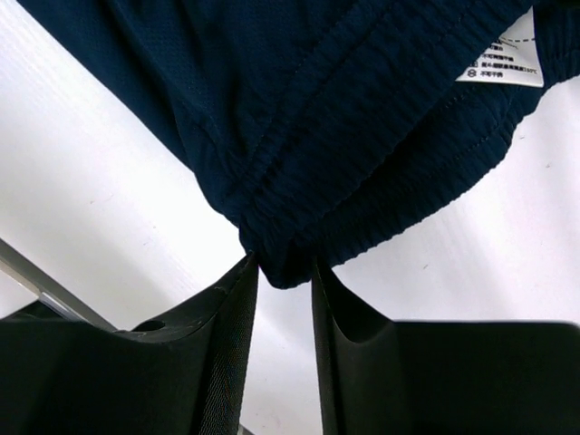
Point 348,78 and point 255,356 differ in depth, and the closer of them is point 348,78.
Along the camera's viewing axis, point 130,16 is 13 cm out.
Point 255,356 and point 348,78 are 20 cm apart.
